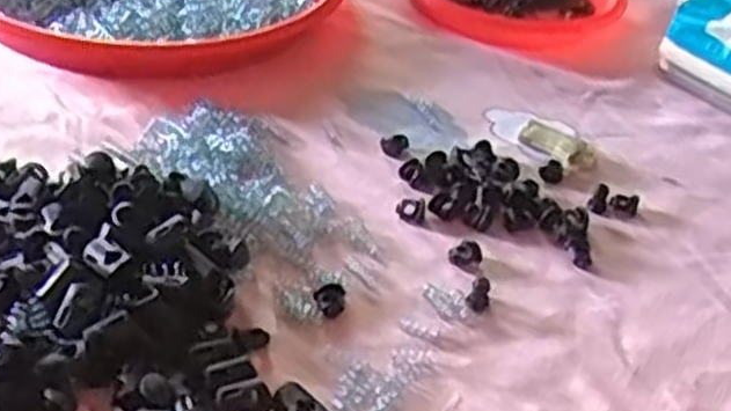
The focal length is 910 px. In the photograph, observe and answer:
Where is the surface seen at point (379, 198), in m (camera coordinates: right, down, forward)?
(0.007, -0.004, 0.453)

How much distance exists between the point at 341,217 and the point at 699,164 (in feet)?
0.74

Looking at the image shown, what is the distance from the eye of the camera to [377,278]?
405 mm

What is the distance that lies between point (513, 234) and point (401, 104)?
0.12 metres

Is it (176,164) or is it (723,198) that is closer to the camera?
(176,164)

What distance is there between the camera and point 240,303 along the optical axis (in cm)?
37.7

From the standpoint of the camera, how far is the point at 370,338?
1.232 ft

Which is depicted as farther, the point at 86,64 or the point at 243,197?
the point at 86,64

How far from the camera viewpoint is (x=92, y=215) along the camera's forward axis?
377 mm

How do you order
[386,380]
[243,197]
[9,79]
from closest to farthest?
1. [386,380]
2. [243,197]
3. [9,79]

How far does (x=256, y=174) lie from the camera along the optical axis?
43.7cm

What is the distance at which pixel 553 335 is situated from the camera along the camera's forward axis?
1.285ft

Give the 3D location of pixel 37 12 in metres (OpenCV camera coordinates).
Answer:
(-0.191, -0.112, 0.517)

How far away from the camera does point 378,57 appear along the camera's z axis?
0.57m

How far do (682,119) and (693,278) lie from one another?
0.17m

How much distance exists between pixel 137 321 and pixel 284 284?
6.9 cm

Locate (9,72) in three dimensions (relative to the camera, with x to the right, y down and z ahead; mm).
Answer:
(-199, -75, 498)

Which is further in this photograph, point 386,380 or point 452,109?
point 452,109

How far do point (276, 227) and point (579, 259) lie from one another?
14.3 centimetres

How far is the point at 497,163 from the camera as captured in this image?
1.564ft

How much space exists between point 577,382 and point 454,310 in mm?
58

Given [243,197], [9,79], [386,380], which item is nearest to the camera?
[386,380]

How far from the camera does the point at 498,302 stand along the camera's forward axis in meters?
0.40
